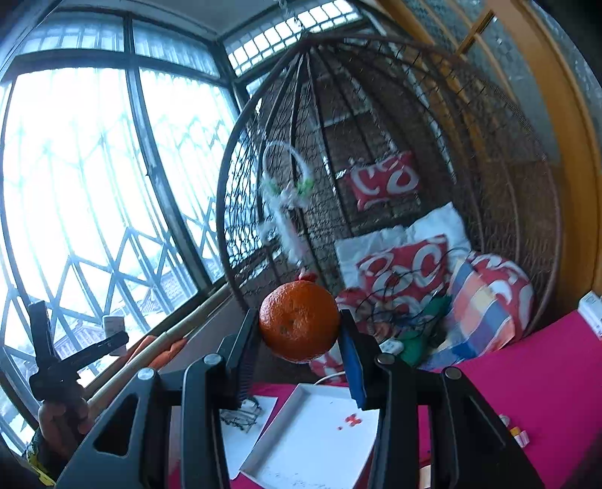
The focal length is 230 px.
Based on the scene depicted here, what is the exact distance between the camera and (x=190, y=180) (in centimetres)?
104.9

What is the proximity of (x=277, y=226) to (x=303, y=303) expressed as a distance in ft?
1.98

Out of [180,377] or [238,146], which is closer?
[180,377]

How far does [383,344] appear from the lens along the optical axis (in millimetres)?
591

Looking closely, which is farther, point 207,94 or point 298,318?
point 207,94

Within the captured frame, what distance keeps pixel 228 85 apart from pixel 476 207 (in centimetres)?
171.6

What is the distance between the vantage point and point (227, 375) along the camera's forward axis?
0.07m

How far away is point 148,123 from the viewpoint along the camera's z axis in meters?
0.69

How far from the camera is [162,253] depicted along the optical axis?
82.3 cm

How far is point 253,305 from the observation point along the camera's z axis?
692 mm

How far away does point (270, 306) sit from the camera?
0.353 ft

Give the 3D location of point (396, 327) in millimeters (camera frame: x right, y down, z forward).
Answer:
(343, 257, 739)

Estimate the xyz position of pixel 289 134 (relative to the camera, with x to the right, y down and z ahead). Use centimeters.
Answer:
(-3.2, -41.4, 72.6)

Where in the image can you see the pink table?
(526, 376)

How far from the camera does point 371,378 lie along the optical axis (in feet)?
0.23

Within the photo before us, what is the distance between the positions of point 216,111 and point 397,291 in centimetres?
150.2

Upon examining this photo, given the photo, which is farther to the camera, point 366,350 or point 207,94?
point 207,94

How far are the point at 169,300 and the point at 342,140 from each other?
3.230 feet
